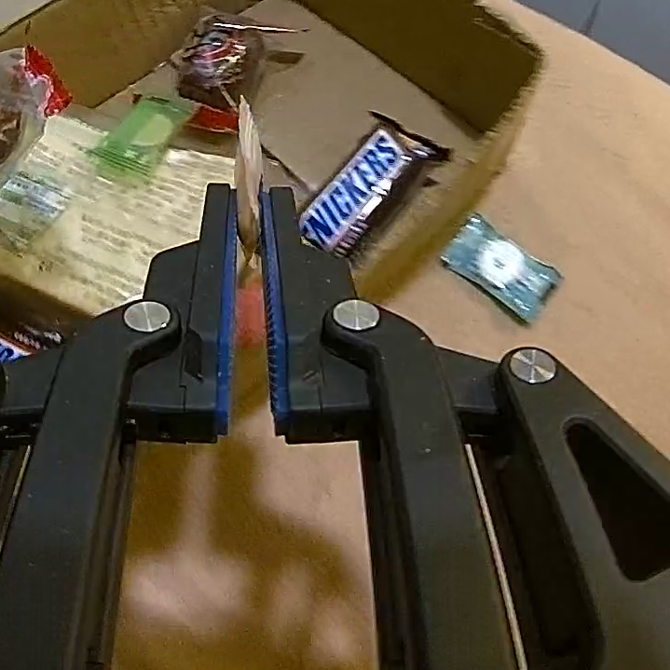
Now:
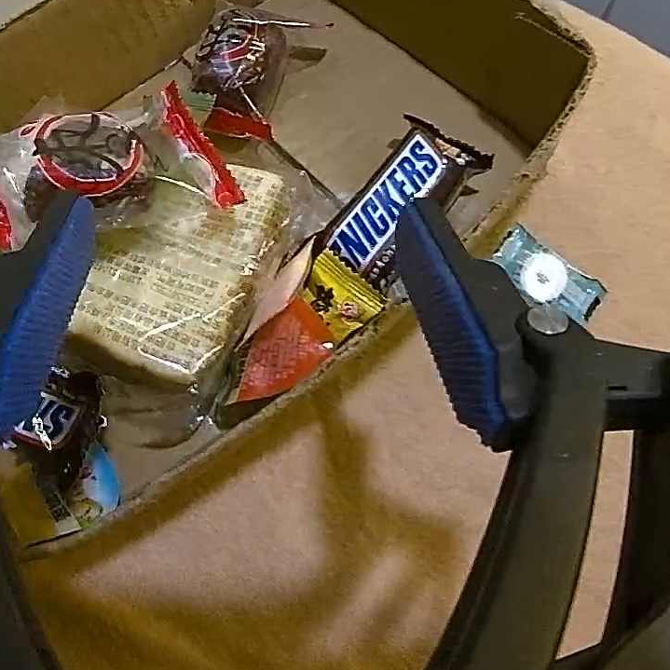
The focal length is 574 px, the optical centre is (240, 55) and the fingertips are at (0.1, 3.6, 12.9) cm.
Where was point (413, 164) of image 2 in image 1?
[376, 156]
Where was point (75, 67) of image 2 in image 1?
[69, 66]
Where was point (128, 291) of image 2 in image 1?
[114, 262]
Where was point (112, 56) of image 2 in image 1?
[103, 57]
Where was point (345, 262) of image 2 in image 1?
[312, 242]
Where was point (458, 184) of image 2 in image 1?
[418, 174]
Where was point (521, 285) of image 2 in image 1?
[477, 269]
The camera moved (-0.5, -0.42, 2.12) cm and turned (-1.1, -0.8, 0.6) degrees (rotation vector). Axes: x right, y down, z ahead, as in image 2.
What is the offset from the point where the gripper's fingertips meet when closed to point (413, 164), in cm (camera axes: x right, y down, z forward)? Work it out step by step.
In image 1: (376, 156)
Lens distortion: too large to triangulate
Estimated depth ≈ 18.6 cm
Right of the camera ≈ 5.8 cm
Down from the camera ≈ 3.7 cm
From the fingertips = (right, down, depth) - fingertips = (5.8, 3.7, 18.6) - (0.1, 3.6, 12.9) = (5.7, 0.1, 5.7) cm
Would closing now pinch that exact spot? no
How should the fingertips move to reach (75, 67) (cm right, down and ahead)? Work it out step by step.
In image 1: (69, 66)
Lens distortion: small
Corrected for the turn = (69, 66) rotated by (1.1, 0.8, -0.6) degrees = (78, 57)
Parallax in y = 57 - 67 = -10 px
Pixels from centre = 57 - 55 = 2 px
Depth = (focal length * move down - pixels from centre * move ahead) / parallax = (574 * (-0.42) - 2 * 2.12) / (-10) = (-241.08 - 4.24) / (-10) = -245.32 / (-10) = 24.5 cm
Right of the camera ≈ -7.3 cm
Down from the camera ≈ 0.5 cm
From the fingertips = (right, down, depth) - fingertips = (-7.3, 0.5, 24.5) - (0.1, 3.6, 12.9) = (-7.4, -3.1, 11.6) cm
Would closing now pinch that exact spot? no
